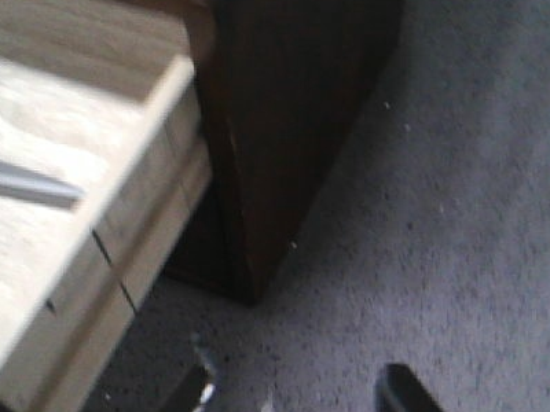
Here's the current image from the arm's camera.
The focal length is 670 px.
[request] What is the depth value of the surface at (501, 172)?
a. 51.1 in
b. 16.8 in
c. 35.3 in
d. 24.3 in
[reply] b
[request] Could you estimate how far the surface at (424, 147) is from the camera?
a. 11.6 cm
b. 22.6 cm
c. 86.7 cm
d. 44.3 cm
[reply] d
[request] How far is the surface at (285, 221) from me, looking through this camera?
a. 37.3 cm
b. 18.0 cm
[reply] a
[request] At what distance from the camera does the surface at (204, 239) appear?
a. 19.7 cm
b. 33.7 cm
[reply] b
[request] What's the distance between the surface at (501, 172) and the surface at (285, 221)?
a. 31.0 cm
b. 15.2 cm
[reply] b
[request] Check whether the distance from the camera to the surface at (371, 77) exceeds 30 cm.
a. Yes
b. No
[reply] a
